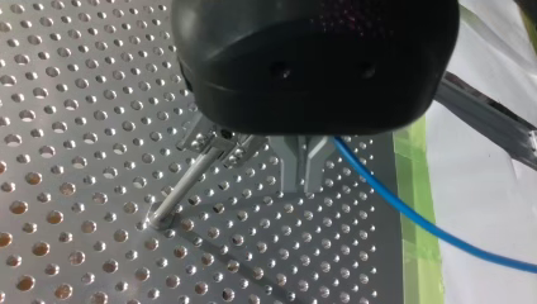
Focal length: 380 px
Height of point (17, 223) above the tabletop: 0 cm
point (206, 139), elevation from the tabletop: 12 cm
